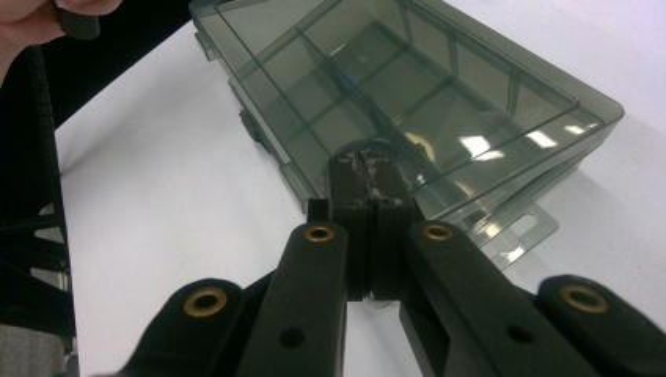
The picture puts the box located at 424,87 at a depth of 24 cm.
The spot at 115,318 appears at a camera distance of 26 cm.
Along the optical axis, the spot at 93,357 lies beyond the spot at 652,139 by 7 cm.
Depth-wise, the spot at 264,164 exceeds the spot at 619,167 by 9 cm.
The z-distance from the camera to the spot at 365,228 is 9 cm.
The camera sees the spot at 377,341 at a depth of 18 cm.
